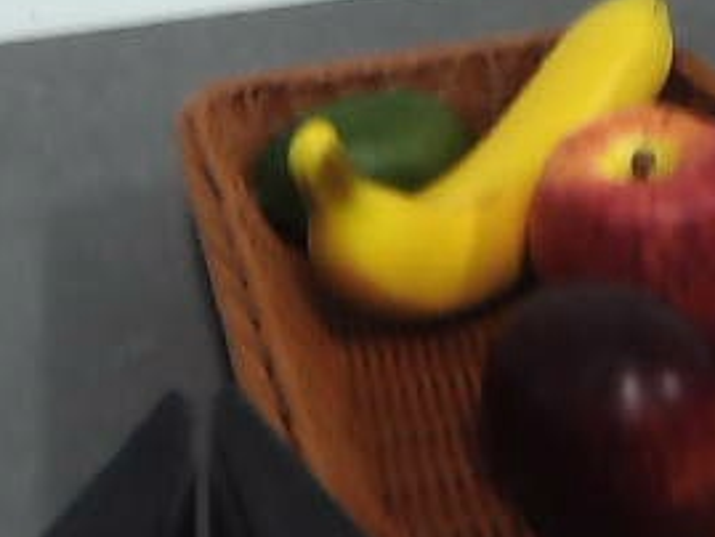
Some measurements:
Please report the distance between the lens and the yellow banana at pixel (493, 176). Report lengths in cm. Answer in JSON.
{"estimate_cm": 40.4}
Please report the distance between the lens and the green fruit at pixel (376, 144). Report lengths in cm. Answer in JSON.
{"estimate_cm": 42.8}
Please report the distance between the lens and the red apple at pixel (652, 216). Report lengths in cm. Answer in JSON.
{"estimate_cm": 34.8}
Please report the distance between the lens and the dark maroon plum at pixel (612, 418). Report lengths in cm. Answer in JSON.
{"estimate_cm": 29.0}
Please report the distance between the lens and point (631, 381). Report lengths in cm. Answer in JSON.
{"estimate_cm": 29.1}
